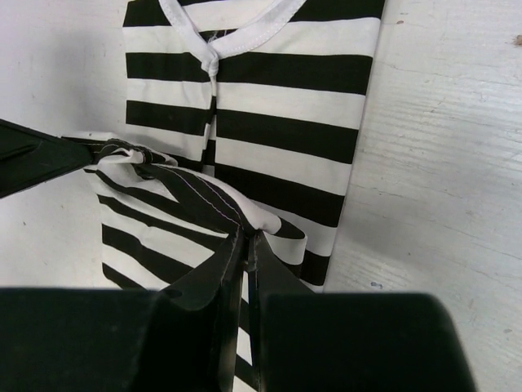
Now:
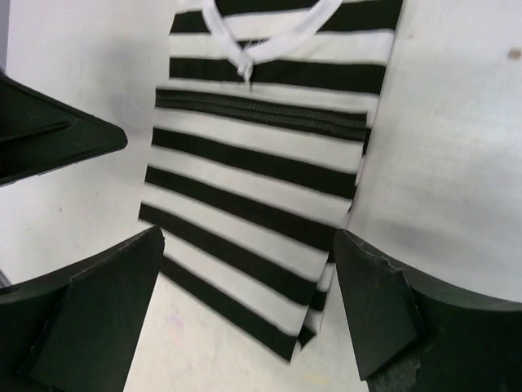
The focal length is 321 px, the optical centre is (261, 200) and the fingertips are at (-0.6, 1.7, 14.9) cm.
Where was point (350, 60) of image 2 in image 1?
[331, 51]
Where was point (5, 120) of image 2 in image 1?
out of view
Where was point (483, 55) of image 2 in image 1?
[485, 42]
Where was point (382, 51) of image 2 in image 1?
[367, 40]
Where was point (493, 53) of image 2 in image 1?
[497, 39]
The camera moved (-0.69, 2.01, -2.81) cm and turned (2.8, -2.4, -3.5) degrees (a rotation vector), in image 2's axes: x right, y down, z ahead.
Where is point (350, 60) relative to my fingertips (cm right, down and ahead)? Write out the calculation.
Same point in image 1: (331, 51)
Lens distortion: small, but there's too little parallax to triangulate reliably
Estimated depth: about 21.9 cm
Right of the camera: about 6.1 cm
Down from the camera: about -9.7 cm
From the fingertips = (right, down, depth) - fingertips = (6.1, -9.7, 21.9) - (-0.6, 1.7, 14.9) = (6.7, -11.4, 7.0) cm
If I closed now, would that point be between the fingertips? no
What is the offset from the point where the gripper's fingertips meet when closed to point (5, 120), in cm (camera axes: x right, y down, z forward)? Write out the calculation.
Same point in image 1: out of view, so can't triangulate
Estimated depth: about 18.7 cm
Right of the camera: about -15.2 cm
Down from the camera: about -4.8 cm
From the fingertips = (right, down, depth) - fingertips = (-15.2, -4.8, 18.7) - (-0.6, 1.7, 14.9) = (-14.6, -6.5, 3.8) cm
If I closed now, would that point be between the fingertips? no
